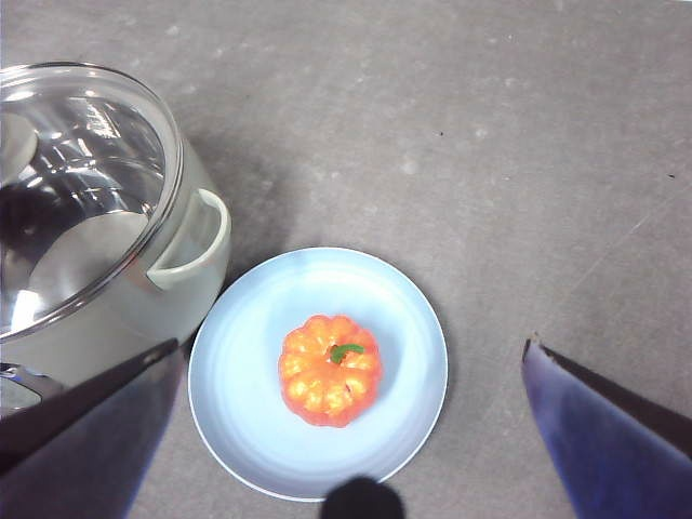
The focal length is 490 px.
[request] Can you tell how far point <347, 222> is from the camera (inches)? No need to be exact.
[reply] Roughly 18 in from the viewpoint.
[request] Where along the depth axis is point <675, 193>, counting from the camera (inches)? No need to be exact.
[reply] I'd say 18 in.
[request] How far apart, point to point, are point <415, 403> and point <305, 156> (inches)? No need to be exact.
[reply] My estimate is 11 in.
